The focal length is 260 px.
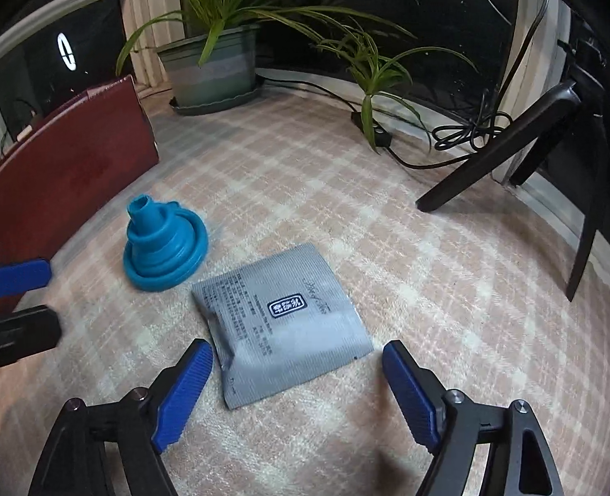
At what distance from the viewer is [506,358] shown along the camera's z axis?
108mm

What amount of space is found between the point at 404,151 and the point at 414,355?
0.198 meters

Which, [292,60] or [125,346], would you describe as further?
[292,60]

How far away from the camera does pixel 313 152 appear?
22.2 centimetres

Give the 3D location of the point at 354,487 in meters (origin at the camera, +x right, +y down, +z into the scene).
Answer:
(0.023, 0.104, 0.074)

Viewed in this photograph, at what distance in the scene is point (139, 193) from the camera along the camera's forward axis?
0.193 metres

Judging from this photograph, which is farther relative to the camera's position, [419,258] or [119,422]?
[419,258]

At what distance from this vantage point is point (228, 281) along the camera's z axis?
0.433 ft

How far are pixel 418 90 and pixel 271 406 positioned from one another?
35.5cm

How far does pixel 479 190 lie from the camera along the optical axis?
0.668 feet

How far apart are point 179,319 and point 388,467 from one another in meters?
0.131

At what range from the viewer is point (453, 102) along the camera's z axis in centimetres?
24.2

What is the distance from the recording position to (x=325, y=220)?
0.555ft

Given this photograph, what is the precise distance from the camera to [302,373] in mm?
107

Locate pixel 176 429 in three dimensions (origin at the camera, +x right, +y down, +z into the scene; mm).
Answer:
(-44, 61, 63)

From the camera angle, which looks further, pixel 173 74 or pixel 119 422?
pixel 173 74

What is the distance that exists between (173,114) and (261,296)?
34.4 centimetres
